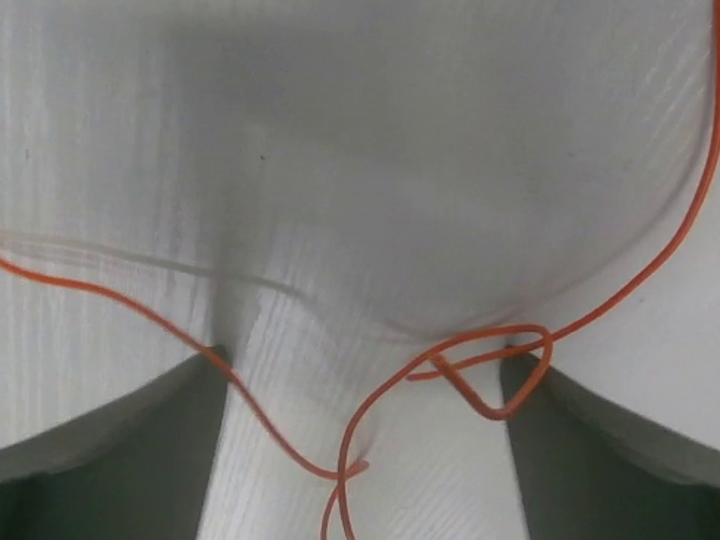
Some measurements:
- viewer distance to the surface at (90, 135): 11.7 cm
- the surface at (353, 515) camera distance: 19.3 cm
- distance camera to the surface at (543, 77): 11.0 cm
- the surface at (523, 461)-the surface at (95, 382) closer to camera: The surface at (523, 461)
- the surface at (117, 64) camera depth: 10.9 cm
